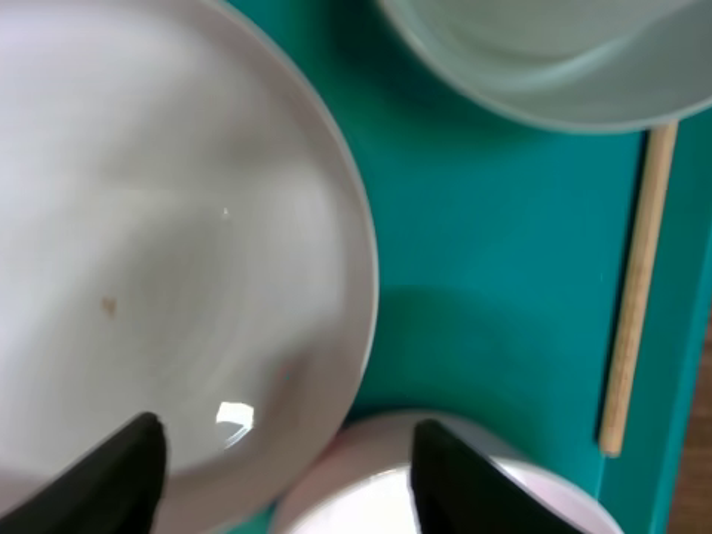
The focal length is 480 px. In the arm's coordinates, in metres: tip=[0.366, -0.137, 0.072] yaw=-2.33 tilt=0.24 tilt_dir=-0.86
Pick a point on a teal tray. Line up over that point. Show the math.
Teal tray: at (502, 199)
Where the gripper would land: (282, 326)
Offset right in the image ~ 0.071 m
Offset up in the image ~ 0.043 m
Image right, in the arm's axes = (cos(yaw), sin(yaw)) = (cos(-2.33), sin(-2.33)) = (-0.688, -0.725)
Image up, in the arm's axes = (-sin(yaw), cos(yaw)) = (0.725, -0.688)
Move = offset right * image right + offset up * image up = 0.071 * (-0.688, -0.725) + 0.043 * (0.725, -0.688) = (-0.018, -0.081) m
New position = tip + move = (0.366, -0.137) + (-0.018, -0.081) = (0.348, -0.218) m
Distance to move = sqrt((-0.018)**2 + (-0.081)**2) = 0.083 m
Lined up already (within 0.02 m)? 0.083 >= 0.02, so no
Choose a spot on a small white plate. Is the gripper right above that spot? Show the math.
Small white plate: at (97, 264)
Where the gripper would land: (282, 326)
Offset right in the image ~ -0.060 m
Offset up in the image ~ 0.021 m
Image right, in the arm's axes = (cos(yaw), sin(yaw)) = (cos(-2.33), sin(-2.33)) = (-0.688, -0.725)
Image up, in the arm's axes = (-sin(yaw), cos(yaw)) = (0.725, -0.688)
Move = offset right * image right + offset up * image up = -0.060 * (-0.688, -0.725) + 0.021 * (0.725, -0.688) = (0.057, 0.029) m
New position = tip + move = (0.366, -0.137) + (0.057, 0.029) = (0.423, -0.108) m
Distance to move = sqrt(0.057**2 + 0.029**2) = 0.064 m
Lined up (within 0.02 m)? 0.064 >= 0.02, so no
